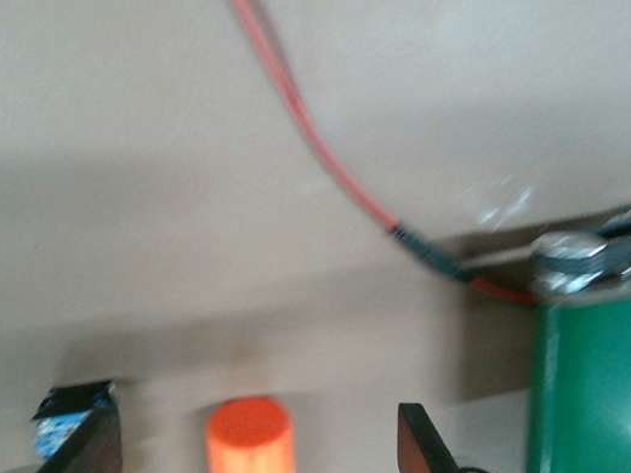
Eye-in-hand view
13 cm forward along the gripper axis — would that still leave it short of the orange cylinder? no
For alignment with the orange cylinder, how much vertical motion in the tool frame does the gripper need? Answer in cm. 5.5 cm down
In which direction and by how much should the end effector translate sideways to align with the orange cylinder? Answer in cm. 1.0 cm to the left
